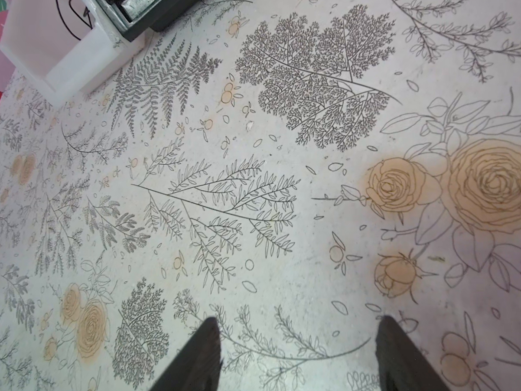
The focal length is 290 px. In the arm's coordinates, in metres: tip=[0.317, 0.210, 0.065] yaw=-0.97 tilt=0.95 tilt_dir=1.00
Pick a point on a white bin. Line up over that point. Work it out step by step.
White bin: at (67, 68)
Spot straight below the gripper: (348, 321)
Gap right in the picture ≈ -0.262 m
Gap up in the picture ≈ 0.206 m
Picture right, in the arm's axes = (cos(yaw), sin(yaw)) = (cos(-0.97), sin(-0.97)) = (0.565, -0.825)
Picture up, in the arm's axes = (-sin(yaw), cos(yaw)) = (0.825, 0.565)
Move = gap right * picture right + gap up * picture up = -0.262 * (0.565, -0.825) + 0.206 * (0.825, 0.565) = (0.022, 0.333) m
Target = tip + move = (0.317, 0.210) + (0.022, 0.333) = (0.339, 0.543) m
Distance to move = sqrt(0.022^2 + 0.333^2) = 0.334 m
Lined up to begin with (within 0.02 m)? 0.334 >= 0.02, so no
